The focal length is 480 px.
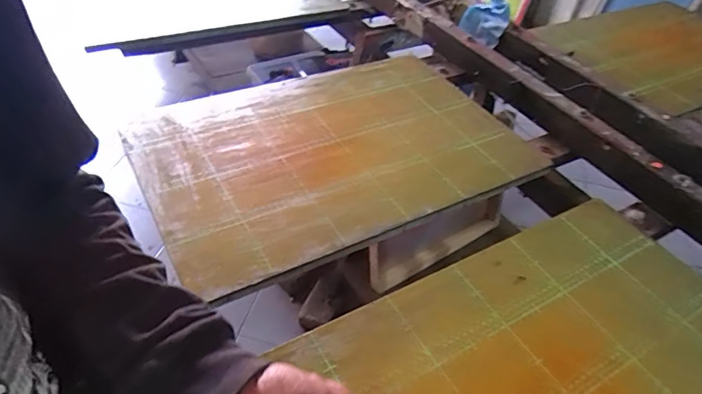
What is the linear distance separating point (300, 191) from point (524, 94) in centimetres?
44.9

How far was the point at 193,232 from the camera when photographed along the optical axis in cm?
59.8

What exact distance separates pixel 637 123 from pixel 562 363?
485 mm

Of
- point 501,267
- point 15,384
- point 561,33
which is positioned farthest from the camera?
point 561,33

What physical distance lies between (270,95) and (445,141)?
0.305 m

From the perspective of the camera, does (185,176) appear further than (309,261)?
Yes

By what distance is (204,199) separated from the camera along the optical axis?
2.094 ft

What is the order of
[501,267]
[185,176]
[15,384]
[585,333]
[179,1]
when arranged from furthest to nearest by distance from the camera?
[179,1]
[185,176]
[501,267]
[585,333]
[15,384]

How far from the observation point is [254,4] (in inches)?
54.79

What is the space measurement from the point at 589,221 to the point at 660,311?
13.9cm

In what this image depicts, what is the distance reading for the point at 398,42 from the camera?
1117mm

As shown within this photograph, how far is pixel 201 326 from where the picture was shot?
31.6 cm

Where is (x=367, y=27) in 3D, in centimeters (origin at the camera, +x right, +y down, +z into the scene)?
(3.8, -40.2, 114.8)

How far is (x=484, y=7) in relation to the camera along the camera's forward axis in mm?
1027

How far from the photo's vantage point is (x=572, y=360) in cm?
51.5

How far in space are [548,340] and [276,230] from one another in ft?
1.129

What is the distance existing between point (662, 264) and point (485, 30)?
617mm

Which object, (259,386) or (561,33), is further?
(561,33)

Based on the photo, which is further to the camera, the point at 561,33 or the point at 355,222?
the point at 561,33

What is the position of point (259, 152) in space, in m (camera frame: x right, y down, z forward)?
(-0.137, -0.067, 0.724)

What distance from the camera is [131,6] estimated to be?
151.9 cm

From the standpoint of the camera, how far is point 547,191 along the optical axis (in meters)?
0.804

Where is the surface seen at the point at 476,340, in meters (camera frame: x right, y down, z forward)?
(0.137, 0.157, 0.525)
